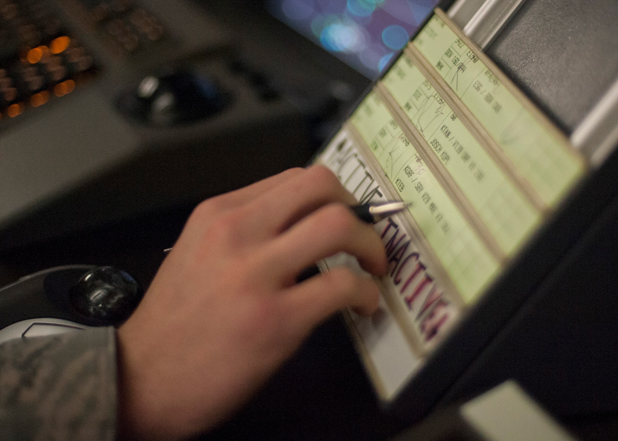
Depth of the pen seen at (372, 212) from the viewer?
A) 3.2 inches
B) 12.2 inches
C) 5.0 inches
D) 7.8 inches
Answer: B
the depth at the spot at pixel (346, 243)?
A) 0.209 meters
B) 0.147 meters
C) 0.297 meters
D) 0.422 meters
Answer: C
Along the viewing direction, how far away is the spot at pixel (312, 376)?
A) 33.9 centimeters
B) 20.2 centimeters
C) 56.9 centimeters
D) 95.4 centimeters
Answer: A
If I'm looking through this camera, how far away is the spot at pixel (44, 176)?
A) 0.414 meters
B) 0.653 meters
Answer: A
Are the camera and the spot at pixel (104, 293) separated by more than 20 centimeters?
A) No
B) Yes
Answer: B
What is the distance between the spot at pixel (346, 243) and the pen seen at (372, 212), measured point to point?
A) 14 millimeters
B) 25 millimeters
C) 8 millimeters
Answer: B
